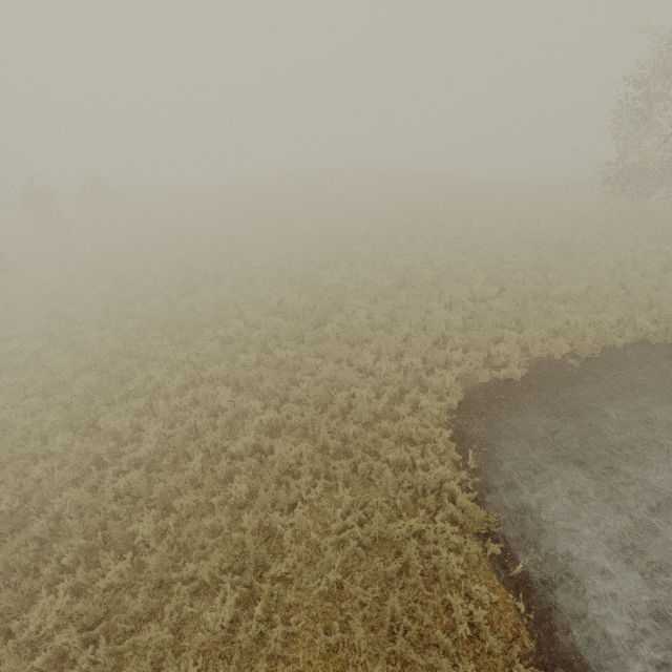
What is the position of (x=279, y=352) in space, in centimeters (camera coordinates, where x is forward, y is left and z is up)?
(984, 164, -48)

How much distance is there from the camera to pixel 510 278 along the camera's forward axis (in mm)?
13367

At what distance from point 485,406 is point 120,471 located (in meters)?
8.63

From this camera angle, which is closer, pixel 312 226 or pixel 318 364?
pixel 318 364

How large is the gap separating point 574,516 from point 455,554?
8.00 feet

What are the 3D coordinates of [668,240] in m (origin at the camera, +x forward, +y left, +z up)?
(15.22, -15.05, 4.30)

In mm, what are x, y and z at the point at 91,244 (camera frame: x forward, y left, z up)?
(20656, 15008, 5648)

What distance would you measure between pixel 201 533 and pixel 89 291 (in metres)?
13.1

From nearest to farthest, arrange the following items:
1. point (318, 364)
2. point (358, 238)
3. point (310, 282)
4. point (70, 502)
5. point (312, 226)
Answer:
point (70, 502) < point (318, 364) < point (310, 282) < point (358, 238) < point (312, 226)

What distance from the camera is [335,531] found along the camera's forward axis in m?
6.00

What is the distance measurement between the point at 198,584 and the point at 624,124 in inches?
838

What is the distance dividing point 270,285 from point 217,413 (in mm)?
7172

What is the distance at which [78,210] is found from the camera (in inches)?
1037

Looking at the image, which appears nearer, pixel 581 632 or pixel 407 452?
pixel 581 632

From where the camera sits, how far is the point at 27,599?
5.37 m

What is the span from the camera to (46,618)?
476 centimetres

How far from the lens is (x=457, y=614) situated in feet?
15.7

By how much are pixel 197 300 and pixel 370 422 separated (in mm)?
9157

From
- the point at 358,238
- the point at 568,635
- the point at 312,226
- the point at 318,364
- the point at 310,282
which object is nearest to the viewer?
the point at 568,635

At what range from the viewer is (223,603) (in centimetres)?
520

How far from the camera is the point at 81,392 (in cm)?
909
